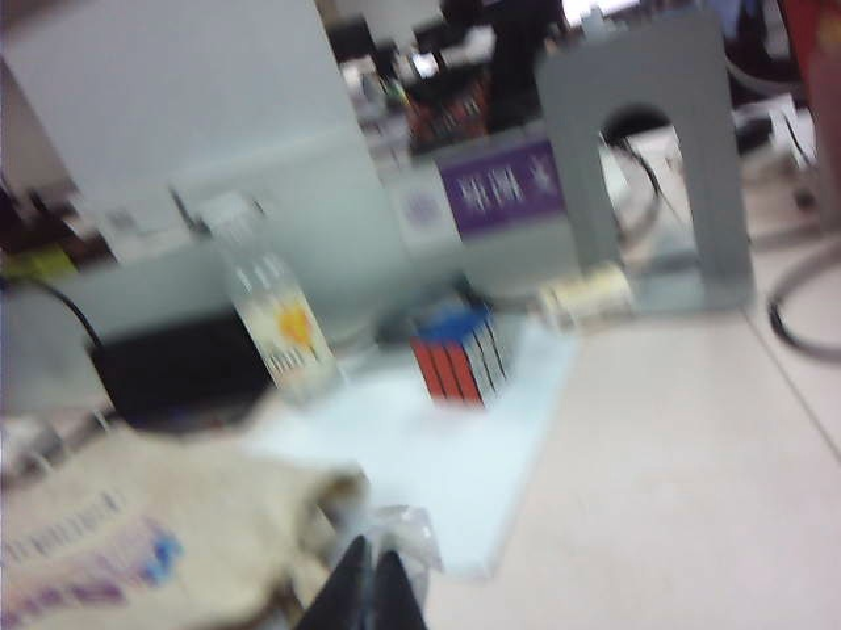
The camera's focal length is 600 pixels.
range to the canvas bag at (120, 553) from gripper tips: 44.4 centimeters
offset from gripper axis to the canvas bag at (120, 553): 22.8 centimeters to the left and 30.9 centimeters down
